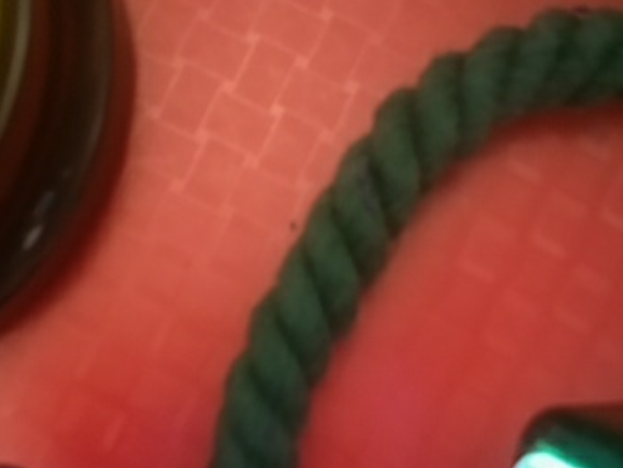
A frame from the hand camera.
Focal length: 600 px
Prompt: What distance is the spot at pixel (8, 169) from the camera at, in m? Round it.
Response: It's 0.07 m away.

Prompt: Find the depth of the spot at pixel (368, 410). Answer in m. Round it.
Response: About 0.09 m from the camera.

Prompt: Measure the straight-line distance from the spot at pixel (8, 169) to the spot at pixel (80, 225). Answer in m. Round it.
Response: Best guess: 0.02 m.

